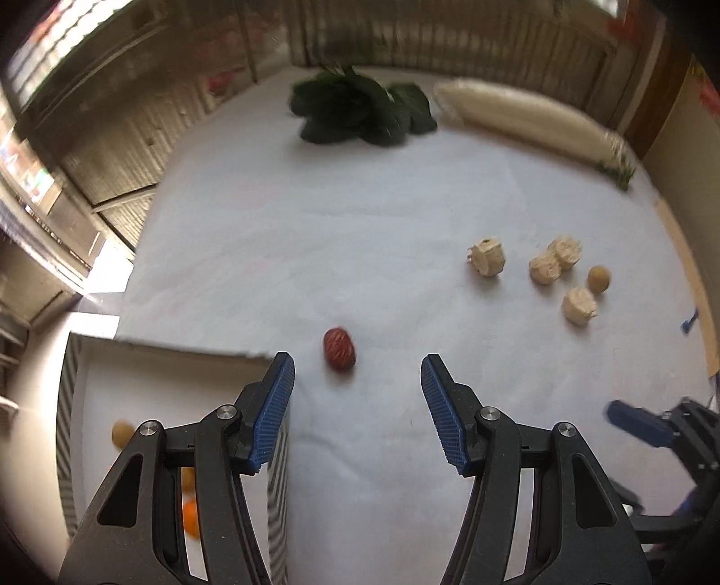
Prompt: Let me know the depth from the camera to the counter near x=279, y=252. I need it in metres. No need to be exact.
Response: About 0.21 m.

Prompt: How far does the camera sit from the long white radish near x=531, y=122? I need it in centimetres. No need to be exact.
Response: About 25 cm.

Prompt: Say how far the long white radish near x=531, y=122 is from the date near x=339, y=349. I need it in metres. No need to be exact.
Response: About 0.35 m.

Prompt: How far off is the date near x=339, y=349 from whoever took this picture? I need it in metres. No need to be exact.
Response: About 0.17 m.

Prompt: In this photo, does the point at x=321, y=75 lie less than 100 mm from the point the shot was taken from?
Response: No.

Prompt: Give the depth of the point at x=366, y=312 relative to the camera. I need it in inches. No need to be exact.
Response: About 7 in.

